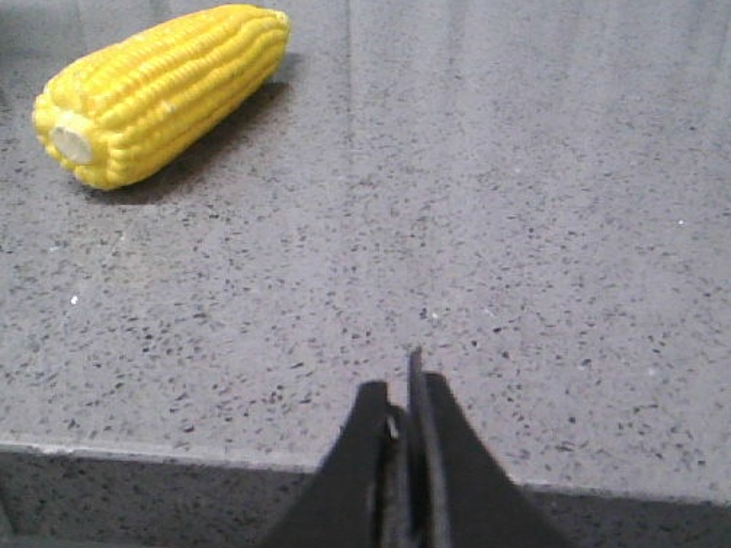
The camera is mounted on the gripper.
What is the depth gap between the gripper fingertips and the corn at (128,105), along the approach direction only? (in meters) Return JSON. -> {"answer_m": 0.168}
Tell me the horizontal and vertical moves to align the end effector with the corn at (128,105). (in meters) Return JSON. Count right and down as positive. -> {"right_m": -0.101, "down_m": -0.023}
